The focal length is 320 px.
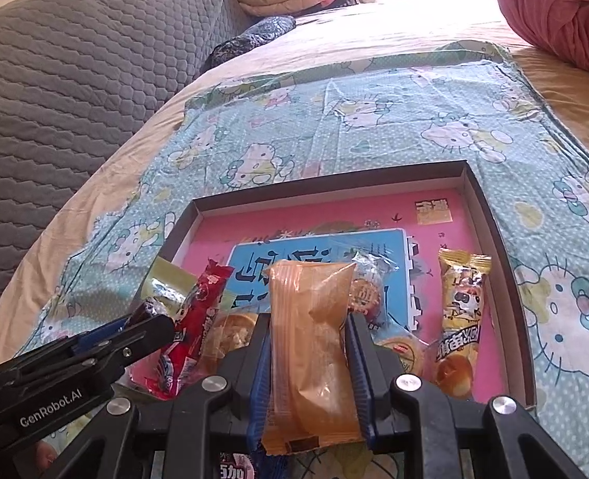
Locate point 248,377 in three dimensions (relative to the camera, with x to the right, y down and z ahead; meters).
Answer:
(-0.013, 0.038, 0.083)

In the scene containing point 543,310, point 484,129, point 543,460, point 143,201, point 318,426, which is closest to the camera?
point 543,460

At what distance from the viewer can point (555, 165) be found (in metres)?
0.262

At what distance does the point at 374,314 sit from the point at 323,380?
10.7 centimetres

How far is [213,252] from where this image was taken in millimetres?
324

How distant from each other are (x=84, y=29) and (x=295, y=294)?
0.989m

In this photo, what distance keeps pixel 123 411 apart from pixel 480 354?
19.0cm

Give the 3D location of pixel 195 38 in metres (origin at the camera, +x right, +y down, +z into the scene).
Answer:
(-0.401, -0.785, 1.036)

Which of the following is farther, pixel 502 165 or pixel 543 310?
pixel 502 165

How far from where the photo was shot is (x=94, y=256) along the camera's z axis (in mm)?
384

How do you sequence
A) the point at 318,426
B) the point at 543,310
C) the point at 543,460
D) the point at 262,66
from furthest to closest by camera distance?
the point at 262,66, the point at 543,310, the point at 318,426, the point at 543,460

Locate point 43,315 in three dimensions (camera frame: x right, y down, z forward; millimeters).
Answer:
(-348, 103, 331)

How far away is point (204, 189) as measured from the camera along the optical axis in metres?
0.427

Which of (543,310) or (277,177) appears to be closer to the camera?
(543,310)

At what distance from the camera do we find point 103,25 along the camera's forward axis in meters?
0.671

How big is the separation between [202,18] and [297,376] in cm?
144.1

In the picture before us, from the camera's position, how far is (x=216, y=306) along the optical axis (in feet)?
0.749

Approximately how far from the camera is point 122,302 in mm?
310

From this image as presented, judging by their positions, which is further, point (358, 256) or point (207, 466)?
point (358, 256)

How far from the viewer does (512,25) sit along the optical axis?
0.484 m

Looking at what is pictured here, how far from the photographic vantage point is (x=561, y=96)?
0.340 m

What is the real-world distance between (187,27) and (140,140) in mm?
704

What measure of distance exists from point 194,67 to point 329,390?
4.057ft
